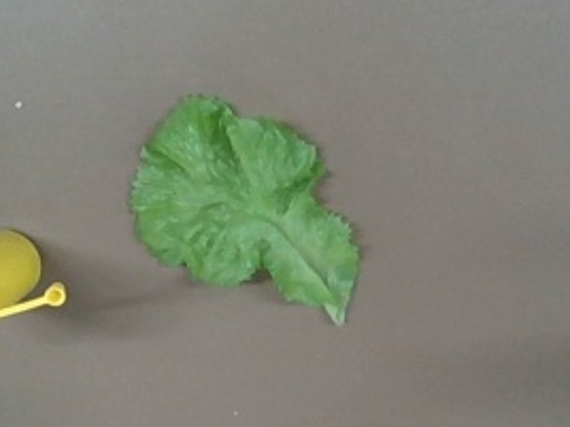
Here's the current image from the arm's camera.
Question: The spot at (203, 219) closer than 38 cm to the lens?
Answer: no

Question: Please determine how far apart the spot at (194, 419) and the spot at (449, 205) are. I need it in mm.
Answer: about 226 mm

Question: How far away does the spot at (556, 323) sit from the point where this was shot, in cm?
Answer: about 54 cm

